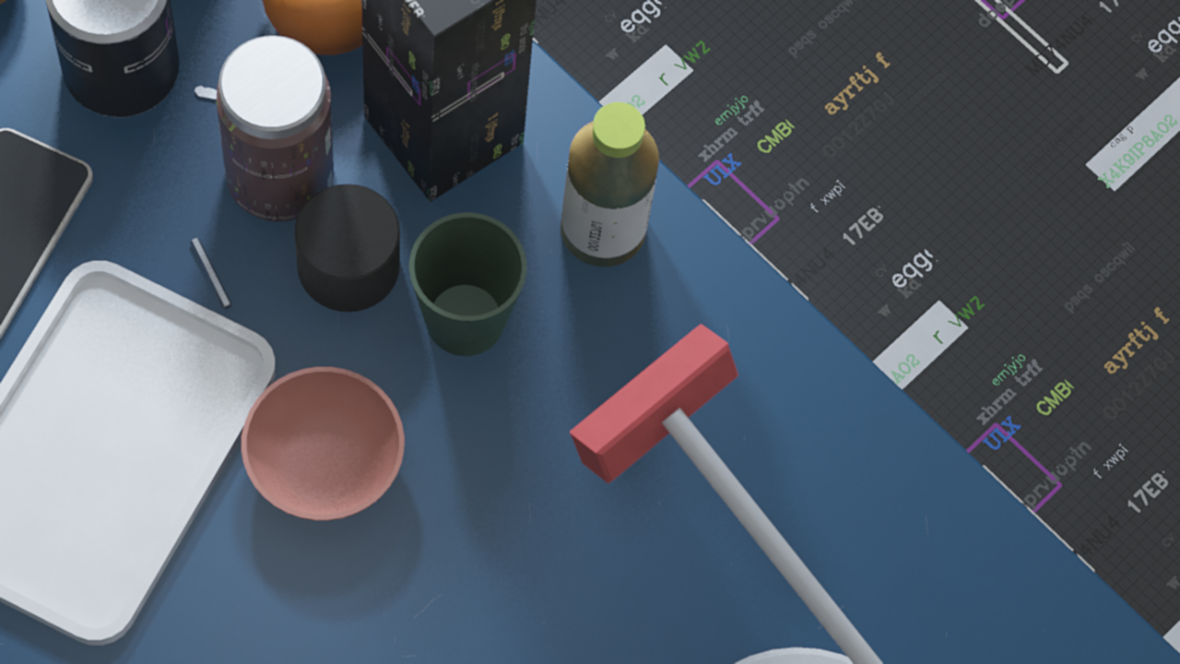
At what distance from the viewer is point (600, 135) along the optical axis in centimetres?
178.0

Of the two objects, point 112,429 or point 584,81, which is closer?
point 112,429

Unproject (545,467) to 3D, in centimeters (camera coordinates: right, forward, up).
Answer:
(-2.7, 185.9, -8.2)

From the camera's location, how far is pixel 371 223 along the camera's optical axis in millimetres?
1854

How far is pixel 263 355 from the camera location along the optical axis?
186.3cm

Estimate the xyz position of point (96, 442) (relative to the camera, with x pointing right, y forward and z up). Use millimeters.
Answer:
(-298, 1845, -66)

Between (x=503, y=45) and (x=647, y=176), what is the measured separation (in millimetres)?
117

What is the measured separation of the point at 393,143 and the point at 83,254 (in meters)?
0.204

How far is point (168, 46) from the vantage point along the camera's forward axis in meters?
1.886

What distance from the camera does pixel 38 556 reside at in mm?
1816

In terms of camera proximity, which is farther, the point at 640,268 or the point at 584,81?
the point at 584,81

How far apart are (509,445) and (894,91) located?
1187mm

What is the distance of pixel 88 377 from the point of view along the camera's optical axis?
186.0 centimetres

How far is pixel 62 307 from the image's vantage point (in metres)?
1.870

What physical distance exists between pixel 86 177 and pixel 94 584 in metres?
0.263

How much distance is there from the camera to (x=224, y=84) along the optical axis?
5.891 ft

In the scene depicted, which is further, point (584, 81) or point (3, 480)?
point (584, 81)
